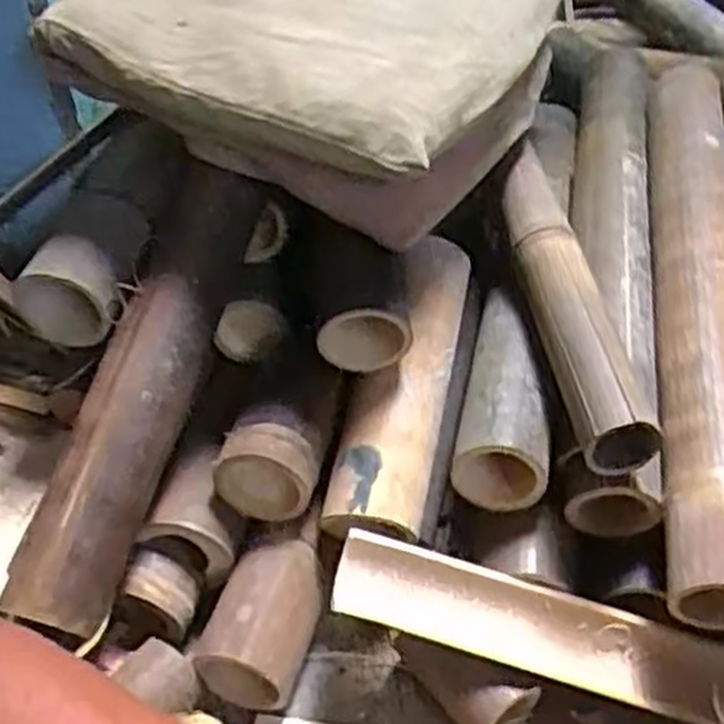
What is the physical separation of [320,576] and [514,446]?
0.164 metres

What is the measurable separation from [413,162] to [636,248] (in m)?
0.275

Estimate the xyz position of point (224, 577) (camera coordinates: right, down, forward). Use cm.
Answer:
(-10.0, 15.7, 64.6)

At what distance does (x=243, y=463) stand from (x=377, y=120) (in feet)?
0.822

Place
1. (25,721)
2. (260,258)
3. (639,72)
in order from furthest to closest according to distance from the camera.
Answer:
(639,72), (260,258), (25,721)

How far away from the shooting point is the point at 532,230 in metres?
0.722

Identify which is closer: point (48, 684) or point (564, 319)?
point (48, 684)

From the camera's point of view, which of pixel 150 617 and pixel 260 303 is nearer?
pixel 150 617

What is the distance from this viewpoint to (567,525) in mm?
657

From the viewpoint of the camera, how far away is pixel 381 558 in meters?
0.613

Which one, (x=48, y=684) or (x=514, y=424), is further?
(x=514, y=424)

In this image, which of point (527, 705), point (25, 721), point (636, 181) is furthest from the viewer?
point (636, 181)

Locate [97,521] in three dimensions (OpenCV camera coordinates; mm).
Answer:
(-174, 105, 586)

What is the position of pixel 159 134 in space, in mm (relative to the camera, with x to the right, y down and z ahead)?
(-148, -164, 671)

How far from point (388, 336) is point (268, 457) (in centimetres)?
12.1

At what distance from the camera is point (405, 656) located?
648 millimetres

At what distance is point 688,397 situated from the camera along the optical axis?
64.3 cm

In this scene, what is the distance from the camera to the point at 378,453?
62.8 centimetres

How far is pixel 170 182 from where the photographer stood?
2.302 ft

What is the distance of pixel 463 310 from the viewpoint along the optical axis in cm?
73.4

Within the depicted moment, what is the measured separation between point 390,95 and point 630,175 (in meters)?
0.318

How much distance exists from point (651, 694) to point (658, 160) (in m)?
0.473

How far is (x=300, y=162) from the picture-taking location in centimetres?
64.0
